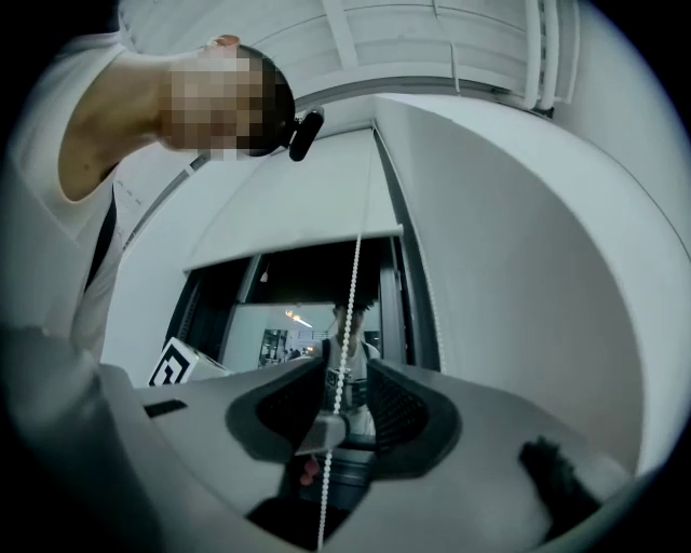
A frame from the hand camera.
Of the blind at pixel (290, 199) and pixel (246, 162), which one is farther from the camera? pixel (246, 162)
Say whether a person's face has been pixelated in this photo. Yes, the face of the person at the upper left is pixelated.
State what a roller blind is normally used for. It is used to cover a window to block light or give privacy.
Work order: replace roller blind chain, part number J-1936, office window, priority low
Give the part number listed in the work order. J-1936
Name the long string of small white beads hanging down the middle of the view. A beaded pull chain
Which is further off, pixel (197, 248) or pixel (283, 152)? pixel (283, 152)
